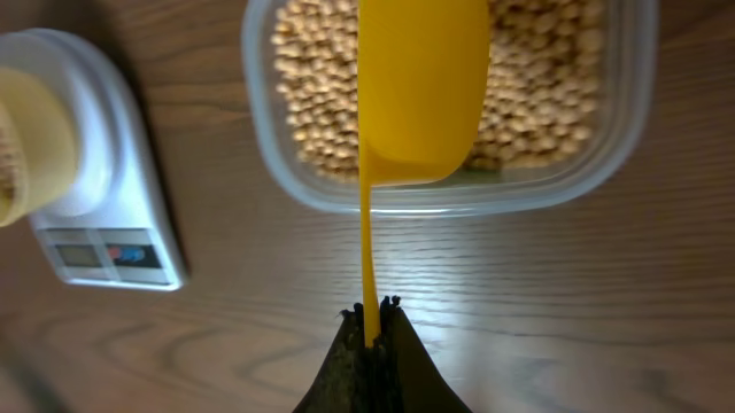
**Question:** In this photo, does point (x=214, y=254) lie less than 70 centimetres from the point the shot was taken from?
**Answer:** yes

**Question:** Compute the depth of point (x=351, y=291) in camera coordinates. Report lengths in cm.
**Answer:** 27.7 centimetres

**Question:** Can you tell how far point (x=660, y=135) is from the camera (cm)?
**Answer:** 18.7 centimetres

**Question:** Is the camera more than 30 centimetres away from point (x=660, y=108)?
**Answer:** no

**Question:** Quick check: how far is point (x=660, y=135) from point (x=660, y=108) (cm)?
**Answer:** 1.4 centimetres

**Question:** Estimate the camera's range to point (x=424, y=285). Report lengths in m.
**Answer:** 0.256 metres

